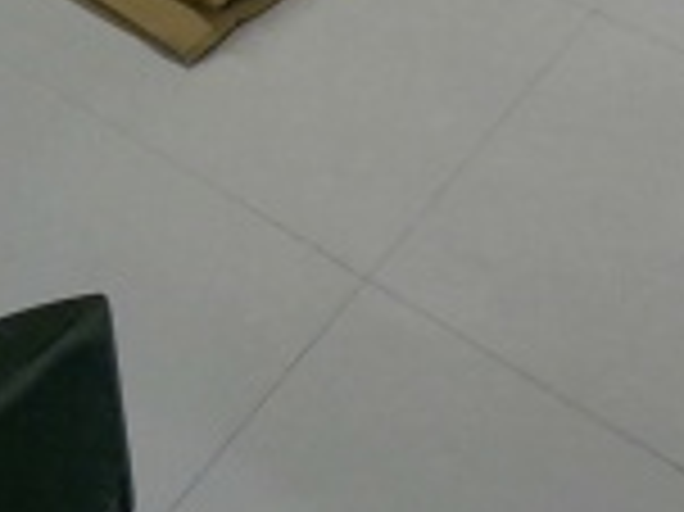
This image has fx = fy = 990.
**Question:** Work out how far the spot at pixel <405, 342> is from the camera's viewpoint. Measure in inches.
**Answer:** 8.1 in

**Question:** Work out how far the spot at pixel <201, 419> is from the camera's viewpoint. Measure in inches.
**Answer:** 8.2 in

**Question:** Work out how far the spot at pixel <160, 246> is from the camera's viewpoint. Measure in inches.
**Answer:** 9.1 in

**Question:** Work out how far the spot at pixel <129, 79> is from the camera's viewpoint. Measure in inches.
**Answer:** 10.3 in

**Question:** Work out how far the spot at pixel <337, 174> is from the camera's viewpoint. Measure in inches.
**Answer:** 9.2 in

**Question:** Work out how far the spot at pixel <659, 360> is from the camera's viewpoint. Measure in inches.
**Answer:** 7.6 in

